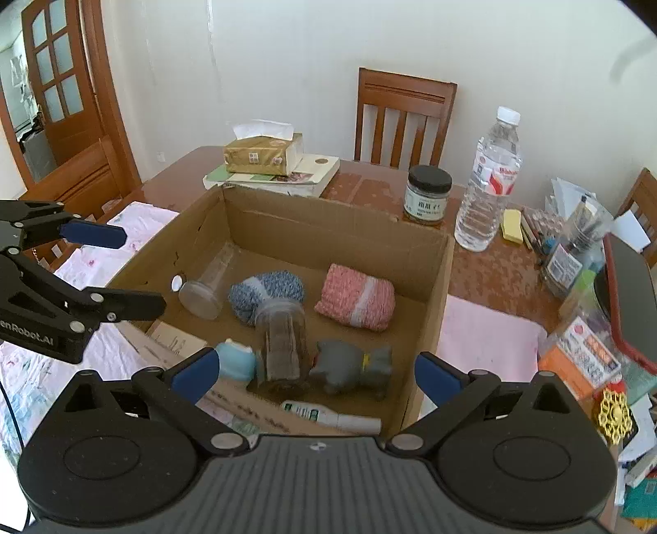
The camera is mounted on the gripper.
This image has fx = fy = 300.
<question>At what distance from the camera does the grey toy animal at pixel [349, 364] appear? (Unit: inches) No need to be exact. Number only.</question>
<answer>10</answer>
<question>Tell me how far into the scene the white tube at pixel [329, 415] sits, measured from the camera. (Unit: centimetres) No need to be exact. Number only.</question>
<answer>25</answer>
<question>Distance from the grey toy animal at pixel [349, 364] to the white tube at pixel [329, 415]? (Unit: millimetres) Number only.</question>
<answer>49</answer>
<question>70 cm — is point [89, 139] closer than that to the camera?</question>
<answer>No</answer>
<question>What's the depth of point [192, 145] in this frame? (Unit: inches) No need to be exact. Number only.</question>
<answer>63</answer>
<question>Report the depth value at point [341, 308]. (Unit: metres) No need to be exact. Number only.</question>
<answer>0.32</answer>
